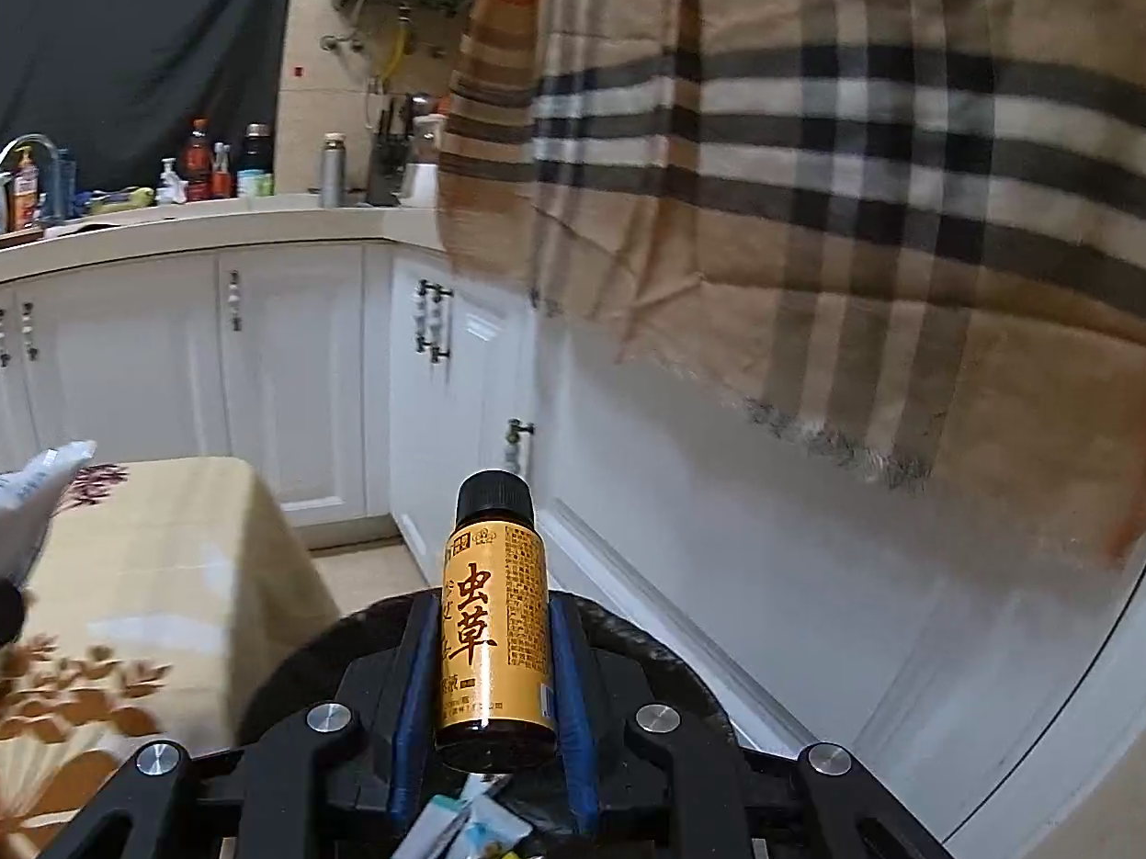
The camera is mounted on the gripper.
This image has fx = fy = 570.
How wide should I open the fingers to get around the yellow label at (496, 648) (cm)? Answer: I'd put it at 2.0 cm.
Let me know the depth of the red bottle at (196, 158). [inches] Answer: About 49.5 in from the camera.
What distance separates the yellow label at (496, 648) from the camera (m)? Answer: Maybe 0.099 m.
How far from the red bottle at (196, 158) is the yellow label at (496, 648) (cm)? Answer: Best guess: 170.4 cm.
